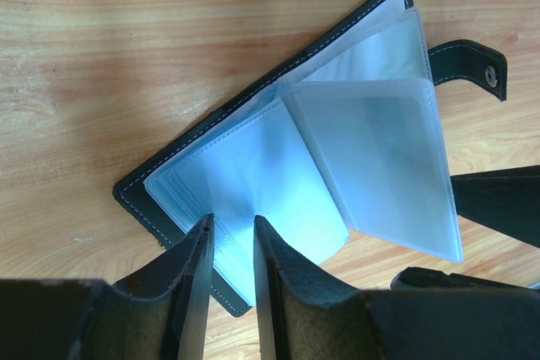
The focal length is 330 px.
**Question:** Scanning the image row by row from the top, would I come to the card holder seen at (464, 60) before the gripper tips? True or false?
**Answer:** True.

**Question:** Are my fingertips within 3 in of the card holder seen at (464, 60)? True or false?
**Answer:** False.

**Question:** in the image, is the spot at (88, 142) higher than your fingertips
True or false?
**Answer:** True.

